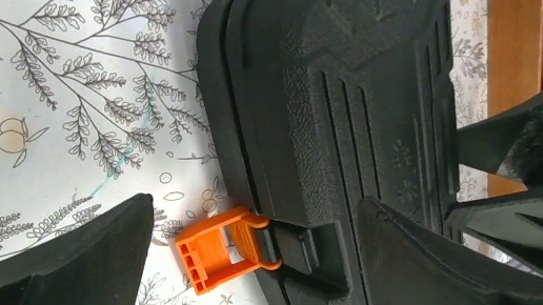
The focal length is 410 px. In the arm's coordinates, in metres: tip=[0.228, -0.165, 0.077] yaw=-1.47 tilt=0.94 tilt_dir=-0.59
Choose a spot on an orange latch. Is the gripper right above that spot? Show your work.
Orange latch: at (201, 247)
Where the gripper would land: (163, 167)
Error right in the image ≈ 0.016 m
Error up in the image ≈ -0.045 m
Image right, in the arm's axes = (cos(yaw), sin(yaw)) = (cos(-1.47), sin(-1.47)) = (0.101, -0.995)
Image up, in the arm's axes = (-sin(yaw), cos(yaw)) = (0.995, 0.101)
Move = error right × image right + error up × image up = 0.016 × (0.101, -0.995) + (-0.045) × (0.995, 0.101) = (-0.043, -0.020) m
New position = tip + move = (0.228, -0.165) + (-0.043, -0.020) = (0.185, -0.185) m
Length of the move = √((-0.043)² + (-0.020)²) = 0.047 m
Lined up (within 0.02 m)? 0.047 ≥ 0.02, so no
